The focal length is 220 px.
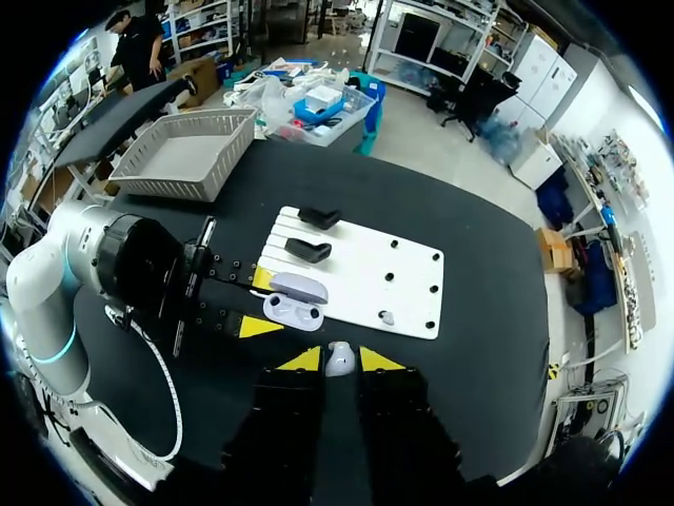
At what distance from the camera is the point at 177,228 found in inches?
13.17

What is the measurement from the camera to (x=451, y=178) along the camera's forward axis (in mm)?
1640

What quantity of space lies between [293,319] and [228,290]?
0.639 feet

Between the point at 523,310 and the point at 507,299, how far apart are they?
68 millimetres

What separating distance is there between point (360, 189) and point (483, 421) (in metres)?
0.517

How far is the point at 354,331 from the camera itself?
315 millimetres

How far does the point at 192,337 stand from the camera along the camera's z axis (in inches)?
10.68

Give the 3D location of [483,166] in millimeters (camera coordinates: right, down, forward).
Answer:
(1515, -1053, 1846)

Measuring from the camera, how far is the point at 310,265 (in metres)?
0.336

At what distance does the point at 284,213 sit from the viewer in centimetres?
36.4

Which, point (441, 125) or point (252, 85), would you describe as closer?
point (252, 85)

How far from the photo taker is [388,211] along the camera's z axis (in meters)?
0.406

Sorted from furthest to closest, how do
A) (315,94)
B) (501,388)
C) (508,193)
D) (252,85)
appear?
(508,193)
(252,85)
(315,94)
(501,388)

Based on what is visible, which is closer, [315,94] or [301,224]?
[301,224]

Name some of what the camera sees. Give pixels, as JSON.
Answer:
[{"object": "earbud", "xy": [339, 359]}]

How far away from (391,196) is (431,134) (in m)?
2.076

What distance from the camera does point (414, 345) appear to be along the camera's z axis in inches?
12.50

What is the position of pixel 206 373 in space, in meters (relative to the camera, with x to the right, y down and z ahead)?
(-0.200, 0.161, 0.256)
